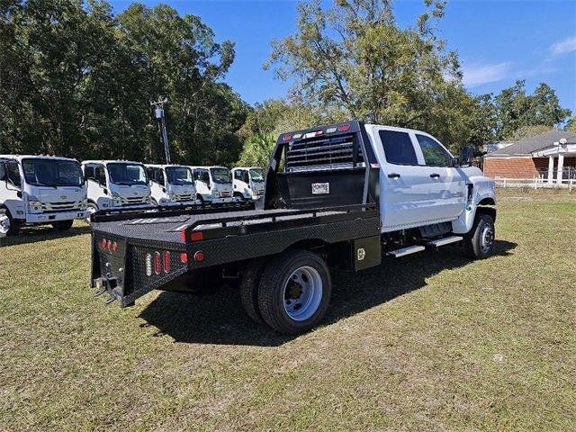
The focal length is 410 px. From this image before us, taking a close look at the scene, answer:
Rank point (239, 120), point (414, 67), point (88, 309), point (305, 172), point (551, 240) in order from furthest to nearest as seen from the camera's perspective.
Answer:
point (239, 120) > point (414, 67) > point (551, 240) > point (305, 172) > point (88, 309)

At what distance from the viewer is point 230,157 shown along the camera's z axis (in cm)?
4256

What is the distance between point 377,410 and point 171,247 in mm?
1946

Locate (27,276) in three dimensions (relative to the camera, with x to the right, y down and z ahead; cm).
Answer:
(-408, 95, 635)

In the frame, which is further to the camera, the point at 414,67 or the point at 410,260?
the point at 414,67

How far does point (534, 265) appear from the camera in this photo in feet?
21.5

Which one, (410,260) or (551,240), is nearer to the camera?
(410,260)

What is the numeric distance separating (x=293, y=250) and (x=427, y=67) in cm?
2391

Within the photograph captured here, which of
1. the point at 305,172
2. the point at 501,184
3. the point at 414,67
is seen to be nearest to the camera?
the point at 305,172

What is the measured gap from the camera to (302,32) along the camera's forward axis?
26.4 metres

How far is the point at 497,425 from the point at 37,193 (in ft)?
37.1

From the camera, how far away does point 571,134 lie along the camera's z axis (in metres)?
39.3

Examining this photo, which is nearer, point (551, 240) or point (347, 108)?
point (551, 240)

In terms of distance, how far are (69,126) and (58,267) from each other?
945 inches

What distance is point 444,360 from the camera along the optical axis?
11.2ft

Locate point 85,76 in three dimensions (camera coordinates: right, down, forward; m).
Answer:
(-13.88, -9.62, 27.89)

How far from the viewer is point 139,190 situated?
1404 centimetres

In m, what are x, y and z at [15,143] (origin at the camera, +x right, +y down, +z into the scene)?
(-17.18, -4.57, 25.61)

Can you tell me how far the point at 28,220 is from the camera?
1037 cm

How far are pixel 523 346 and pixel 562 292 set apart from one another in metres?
2.03

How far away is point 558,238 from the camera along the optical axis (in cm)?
882

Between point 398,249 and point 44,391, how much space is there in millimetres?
4241

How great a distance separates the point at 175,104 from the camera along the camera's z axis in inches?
1437
